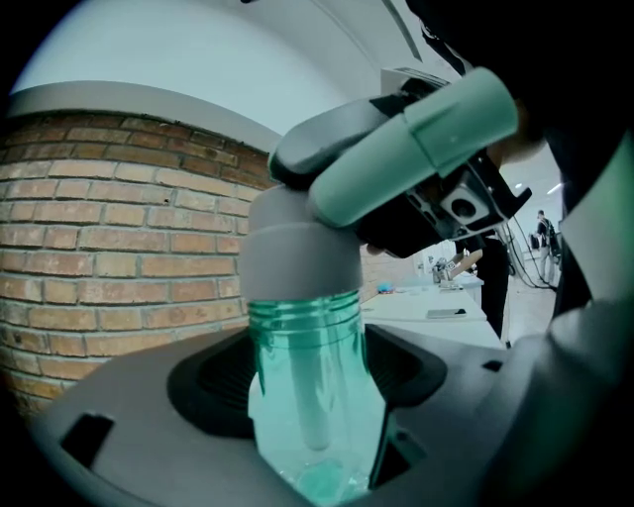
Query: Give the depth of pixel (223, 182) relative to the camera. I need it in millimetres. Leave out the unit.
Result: 393
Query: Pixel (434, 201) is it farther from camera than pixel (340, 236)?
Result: Yes
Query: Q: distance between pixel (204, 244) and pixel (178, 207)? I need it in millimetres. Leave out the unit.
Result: 120
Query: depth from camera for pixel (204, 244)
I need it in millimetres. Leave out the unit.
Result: 338
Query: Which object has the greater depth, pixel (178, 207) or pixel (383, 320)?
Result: pixel (383, 320)
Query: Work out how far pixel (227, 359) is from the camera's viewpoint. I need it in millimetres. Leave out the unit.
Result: 55
